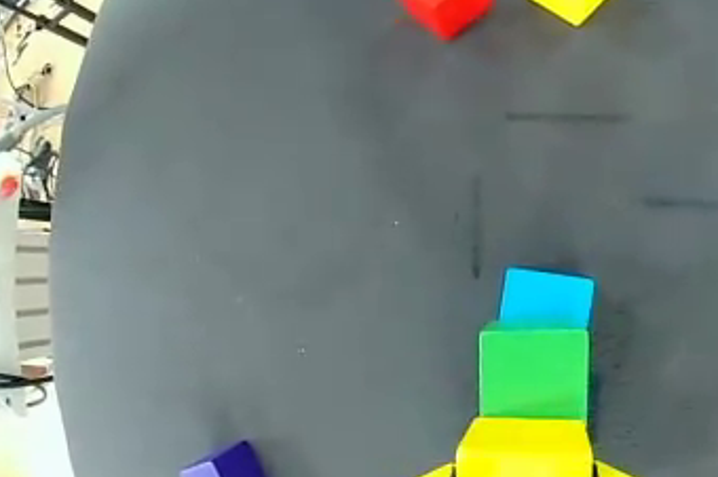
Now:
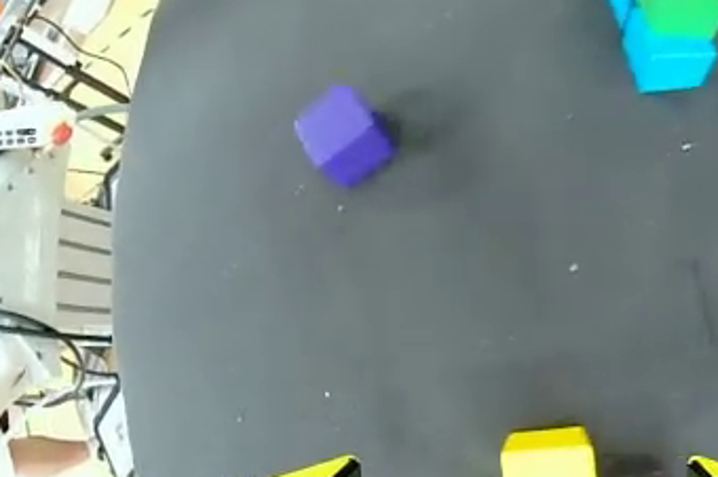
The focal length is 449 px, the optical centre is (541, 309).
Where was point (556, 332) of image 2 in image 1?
out of view
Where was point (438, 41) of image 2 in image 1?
[299, 383]
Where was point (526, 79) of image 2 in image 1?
[381, 467]
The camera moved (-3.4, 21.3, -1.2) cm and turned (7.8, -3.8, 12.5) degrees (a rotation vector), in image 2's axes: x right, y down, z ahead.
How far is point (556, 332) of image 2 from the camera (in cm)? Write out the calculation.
Same point in image 1: out of view, so can't triangulate
Estimated depth ≈ 17.7 cm
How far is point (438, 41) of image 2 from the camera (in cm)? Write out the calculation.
Same point in image 1: (299, 383)
Lens distortion: too large to triangulate
Estimated depth ≈ 19.0 cm
